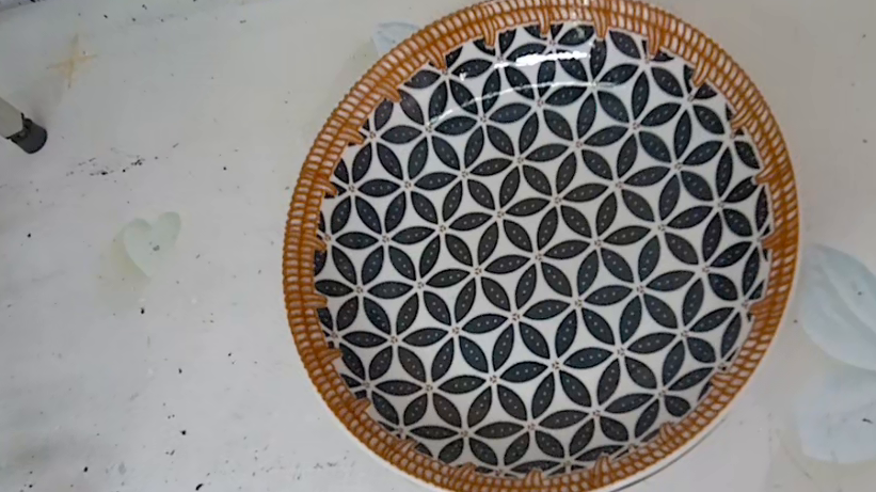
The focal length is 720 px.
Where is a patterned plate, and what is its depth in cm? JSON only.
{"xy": [544, 222], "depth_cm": 31.1}
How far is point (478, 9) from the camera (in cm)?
31.3
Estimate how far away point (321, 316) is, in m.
0.294
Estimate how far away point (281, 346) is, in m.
0.338
